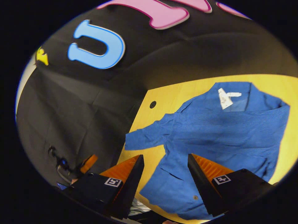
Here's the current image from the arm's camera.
1. Along the viewing direction, how far away is the blue button shirt @ [226, 131] (millimetres)?
About 225 millimetres
2. nearer the camera? the spot at pixel [193, 67] or the spot at pixel [93, 72]
The spot at pixel [193, 67]
3. Depth check: which is nearer the camera, the yellow table @ [176, 96] or the spot at pixel [173, 160]?
The spot at pixel [173, 160]
